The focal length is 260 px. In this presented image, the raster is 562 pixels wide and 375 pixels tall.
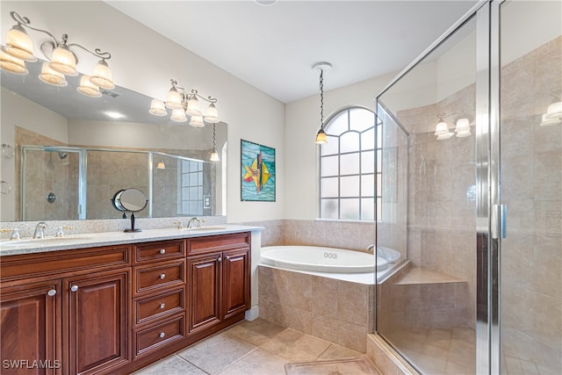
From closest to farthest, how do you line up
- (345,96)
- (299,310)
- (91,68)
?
(91,68)
(299,310)
(345,96)

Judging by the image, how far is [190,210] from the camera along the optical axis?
2.56 metres

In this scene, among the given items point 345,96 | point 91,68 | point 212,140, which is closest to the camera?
point 91,68

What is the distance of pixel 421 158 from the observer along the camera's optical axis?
6.94 feet

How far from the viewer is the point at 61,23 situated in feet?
5.78

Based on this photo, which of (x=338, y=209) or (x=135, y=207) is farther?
(x=338, y=209)

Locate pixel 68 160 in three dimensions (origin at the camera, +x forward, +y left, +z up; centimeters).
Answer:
(184, 150, 19)

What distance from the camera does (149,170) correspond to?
2.27m

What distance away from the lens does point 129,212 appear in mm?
2117

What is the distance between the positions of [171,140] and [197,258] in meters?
1.14

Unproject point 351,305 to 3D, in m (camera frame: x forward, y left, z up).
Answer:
(2.03, -0.55, -0.92)

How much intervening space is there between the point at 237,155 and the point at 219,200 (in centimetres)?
60

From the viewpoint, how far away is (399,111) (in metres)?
2.34

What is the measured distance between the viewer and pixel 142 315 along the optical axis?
5.61 ft

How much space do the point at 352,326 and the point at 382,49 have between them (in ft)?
8.24

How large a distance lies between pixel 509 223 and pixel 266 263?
191 cm

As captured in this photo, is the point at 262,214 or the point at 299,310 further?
the point at 262,214

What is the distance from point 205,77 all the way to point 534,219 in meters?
2.92

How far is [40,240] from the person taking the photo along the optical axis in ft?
5.23

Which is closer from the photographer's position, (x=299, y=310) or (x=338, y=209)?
(x=299, y=310)

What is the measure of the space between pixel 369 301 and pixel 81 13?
9.64ft

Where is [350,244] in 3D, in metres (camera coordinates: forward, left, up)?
(3.22, -0.86, -0.70)

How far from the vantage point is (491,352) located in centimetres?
123
